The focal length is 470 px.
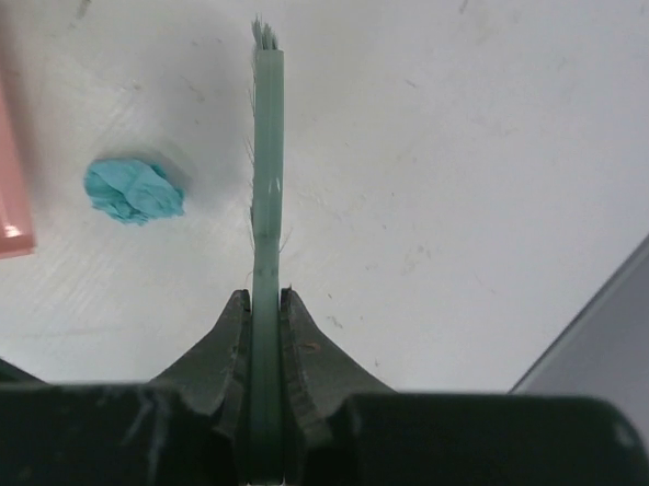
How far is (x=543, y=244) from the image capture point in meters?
0.44

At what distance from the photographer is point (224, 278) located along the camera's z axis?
348 millimetres

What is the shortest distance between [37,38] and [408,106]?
25.4 cm

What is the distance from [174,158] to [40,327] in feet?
0.51

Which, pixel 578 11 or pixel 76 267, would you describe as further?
pixel 578 11

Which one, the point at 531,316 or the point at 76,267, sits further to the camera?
the point at 531,316

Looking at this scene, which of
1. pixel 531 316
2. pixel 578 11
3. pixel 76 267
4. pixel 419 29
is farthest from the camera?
pixel 531 316

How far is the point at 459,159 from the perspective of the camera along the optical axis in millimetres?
387

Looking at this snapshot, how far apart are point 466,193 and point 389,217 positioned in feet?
0.23

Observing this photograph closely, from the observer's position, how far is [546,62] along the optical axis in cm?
38.9

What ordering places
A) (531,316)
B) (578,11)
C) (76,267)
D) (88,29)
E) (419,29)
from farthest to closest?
(531,316) > (578,11) > (419,29) > (76,267) > (88,29)

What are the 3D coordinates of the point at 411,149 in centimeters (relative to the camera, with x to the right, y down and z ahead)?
(6.4, -7.3, 37.0)

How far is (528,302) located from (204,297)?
0.30 metres

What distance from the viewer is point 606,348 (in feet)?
1.58

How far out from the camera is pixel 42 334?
1.028ft

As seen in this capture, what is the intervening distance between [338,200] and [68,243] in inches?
7.72

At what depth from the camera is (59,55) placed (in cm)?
27.0

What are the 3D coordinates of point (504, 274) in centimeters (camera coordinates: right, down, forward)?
(15.6, 2.7, 43.7)

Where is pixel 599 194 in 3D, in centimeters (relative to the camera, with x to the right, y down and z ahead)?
(24.1, -4.4, 44.7)

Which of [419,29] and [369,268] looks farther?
[369,268]

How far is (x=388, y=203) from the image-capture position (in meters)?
0.38

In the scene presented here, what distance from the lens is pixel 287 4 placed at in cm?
30.9

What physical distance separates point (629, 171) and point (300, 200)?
307 mm
